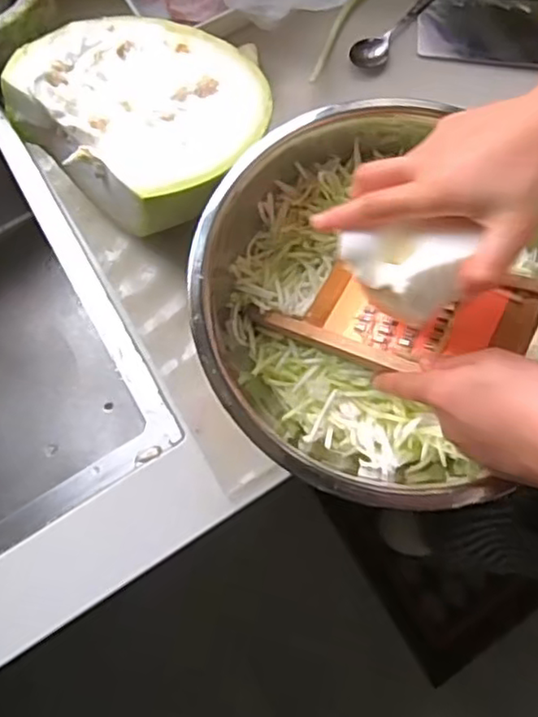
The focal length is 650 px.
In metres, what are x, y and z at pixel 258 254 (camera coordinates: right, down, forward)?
(-0.009, -0.093, 0.547)

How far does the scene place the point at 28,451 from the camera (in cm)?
76.3

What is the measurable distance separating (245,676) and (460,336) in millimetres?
1245

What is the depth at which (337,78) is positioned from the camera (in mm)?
620

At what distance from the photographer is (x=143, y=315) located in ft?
1.885

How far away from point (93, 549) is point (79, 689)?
3.272 ft

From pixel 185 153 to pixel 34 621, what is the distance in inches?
14.58

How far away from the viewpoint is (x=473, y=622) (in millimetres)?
1289

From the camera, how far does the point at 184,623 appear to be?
1493mm

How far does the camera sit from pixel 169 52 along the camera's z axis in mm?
521

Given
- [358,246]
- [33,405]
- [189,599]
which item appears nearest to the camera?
[358,246]

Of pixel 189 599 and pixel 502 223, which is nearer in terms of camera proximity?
pixel 502 223

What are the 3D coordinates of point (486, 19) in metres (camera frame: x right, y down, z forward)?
(0.229, -0.359, 0.632)

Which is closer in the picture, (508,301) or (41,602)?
(508,301)

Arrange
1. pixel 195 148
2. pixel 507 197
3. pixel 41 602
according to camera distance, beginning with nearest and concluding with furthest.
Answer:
pixel 507 197 < pixel 195 148 < pixel 41 602

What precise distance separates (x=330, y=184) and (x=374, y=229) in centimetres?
13.7

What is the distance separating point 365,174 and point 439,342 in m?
0.130

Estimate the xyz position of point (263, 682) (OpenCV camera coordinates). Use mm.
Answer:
(-12, 648, 1492)

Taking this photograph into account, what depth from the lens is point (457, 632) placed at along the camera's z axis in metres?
1.287

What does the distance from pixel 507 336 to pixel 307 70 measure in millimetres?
375

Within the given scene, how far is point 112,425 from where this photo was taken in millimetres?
749

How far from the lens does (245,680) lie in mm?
1488

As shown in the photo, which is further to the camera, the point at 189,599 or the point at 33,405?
the point at 189,599
